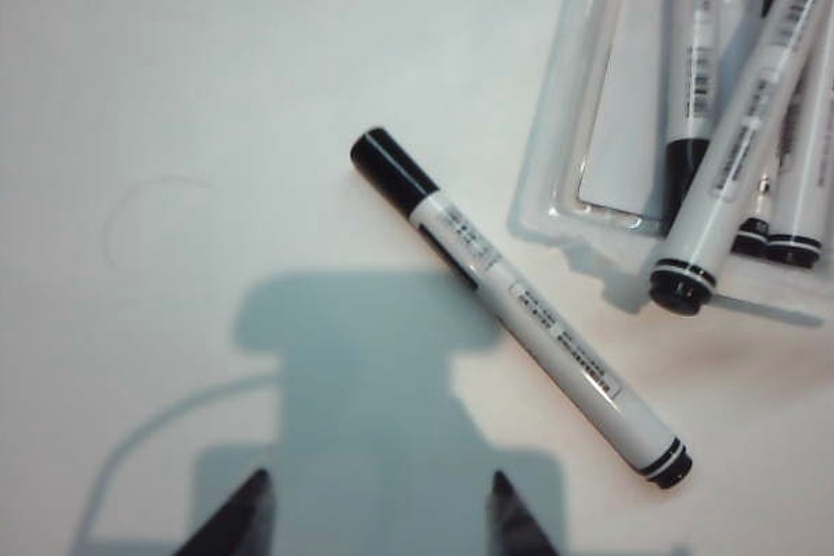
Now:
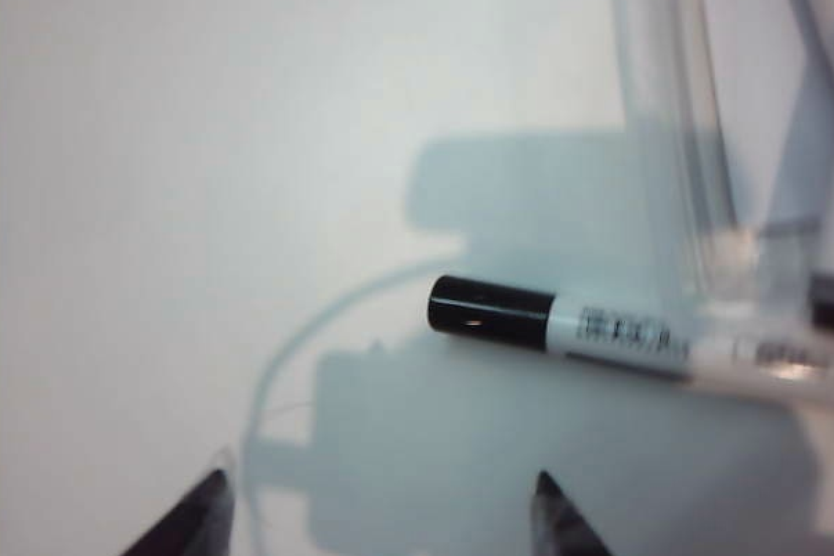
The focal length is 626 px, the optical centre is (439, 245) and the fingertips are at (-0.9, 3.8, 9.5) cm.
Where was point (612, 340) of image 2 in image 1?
[454, 233]
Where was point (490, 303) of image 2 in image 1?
[397, 162]
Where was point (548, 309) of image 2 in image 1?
[429, 191]
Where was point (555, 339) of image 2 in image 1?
[421, 211]
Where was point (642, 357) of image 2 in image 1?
[463, 257]
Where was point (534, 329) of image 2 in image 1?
[411, 195]
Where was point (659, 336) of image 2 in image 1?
[481, 249]
